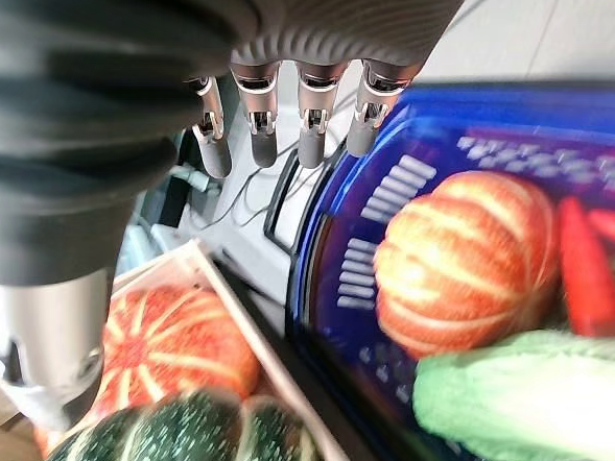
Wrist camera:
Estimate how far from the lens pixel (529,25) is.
62 centimetres.
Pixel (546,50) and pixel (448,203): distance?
50 centimetres.
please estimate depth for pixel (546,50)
60 centimetres.
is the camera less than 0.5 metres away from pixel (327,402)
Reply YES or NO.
YES.
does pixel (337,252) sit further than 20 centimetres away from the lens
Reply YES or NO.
YES.
